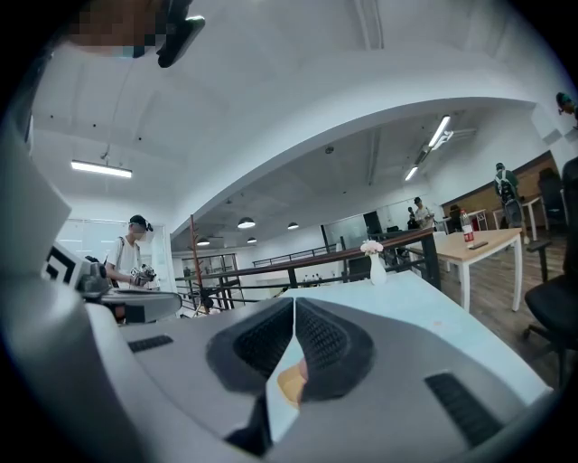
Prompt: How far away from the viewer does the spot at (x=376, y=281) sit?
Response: 75.2 centimeters.

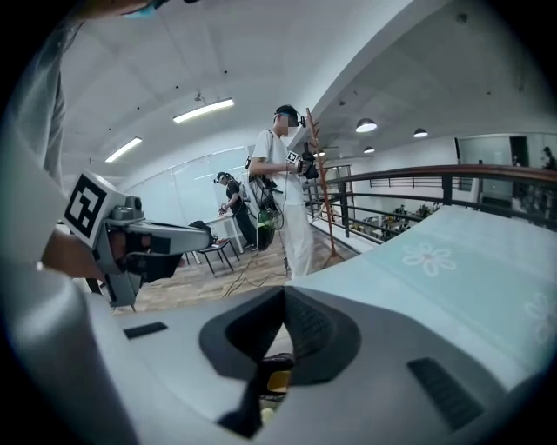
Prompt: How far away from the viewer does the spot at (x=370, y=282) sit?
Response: 23.4 centimeters.

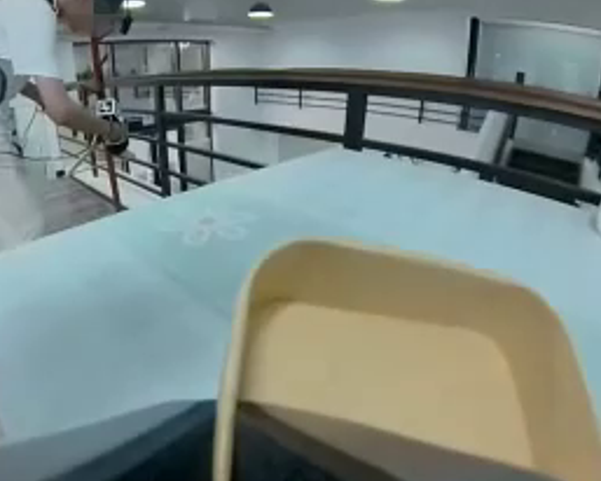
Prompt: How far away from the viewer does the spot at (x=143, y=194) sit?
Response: 253.2 centimeters.

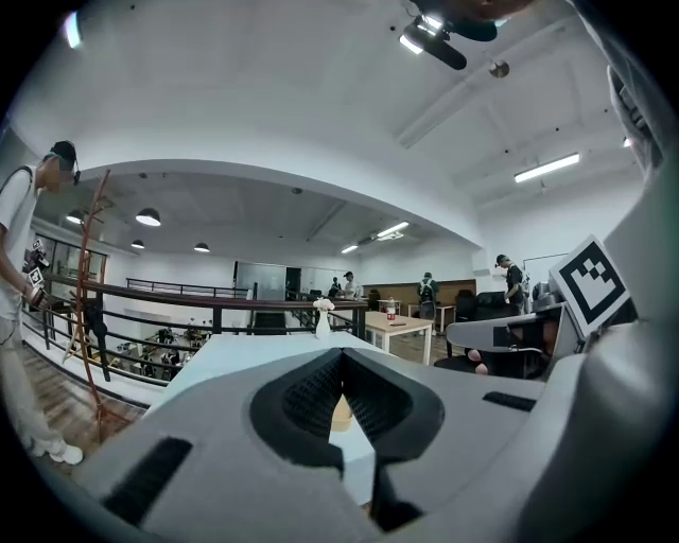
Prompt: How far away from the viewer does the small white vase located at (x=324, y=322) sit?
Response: 108.5 centimeters.

